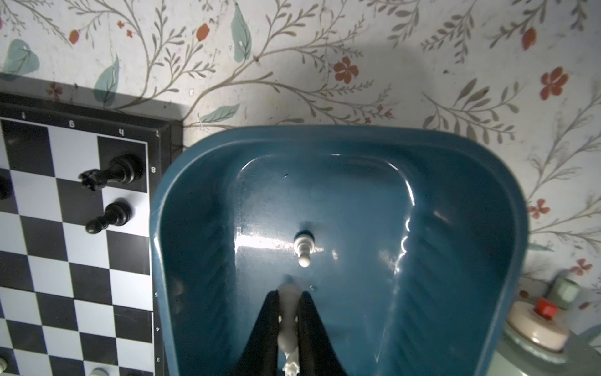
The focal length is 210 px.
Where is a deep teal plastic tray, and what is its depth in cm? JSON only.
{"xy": [408, 202], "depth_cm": 14.9}
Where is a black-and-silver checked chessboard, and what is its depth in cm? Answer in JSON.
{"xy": [80, 321], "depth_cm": 17.6}
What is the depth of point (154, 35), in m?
0.133
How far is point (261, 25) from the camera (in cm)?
12.9
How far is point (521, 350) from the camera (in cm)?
13.6
